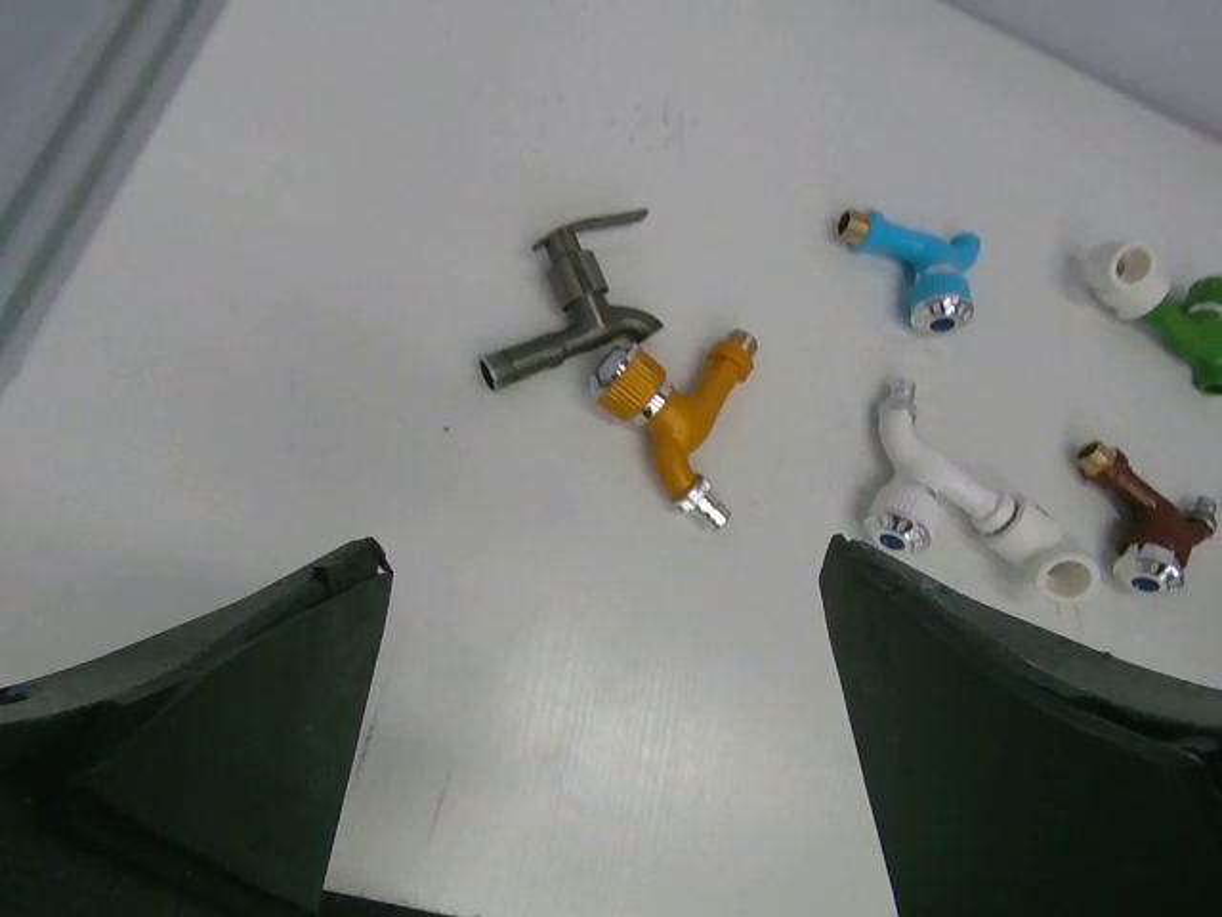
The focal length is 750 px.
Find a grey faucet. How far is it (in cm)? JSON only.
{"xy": [600, 323], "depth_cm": 41.1}
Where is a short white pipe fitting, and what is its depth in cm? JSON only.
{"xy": [1121, 272], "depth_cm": 53.0}
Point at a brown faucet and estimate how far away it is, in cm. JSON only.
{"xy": [1159, 535], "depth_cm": 47.5}
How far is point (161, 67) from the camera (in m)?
0.416
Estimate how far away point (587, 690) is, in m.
0.380
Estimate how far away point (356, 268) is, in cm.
40.5
